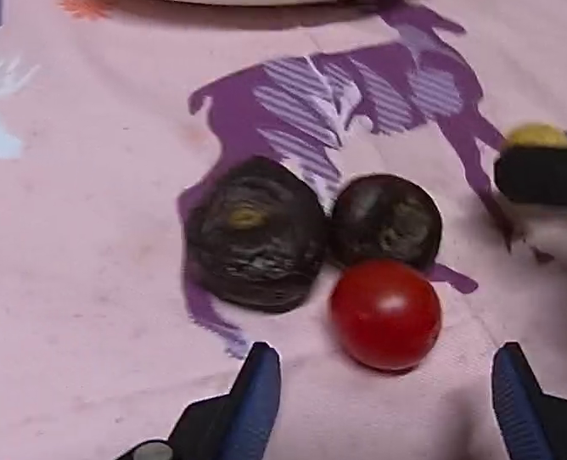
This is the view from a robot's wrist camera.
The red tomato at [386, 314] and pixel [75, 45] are 19 cm apart.
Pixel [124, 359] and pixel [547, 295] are 14 cm apart.
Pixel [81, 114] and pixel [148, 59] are 4 cm apart.
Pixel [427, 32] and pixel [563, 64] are 8 cm apart.
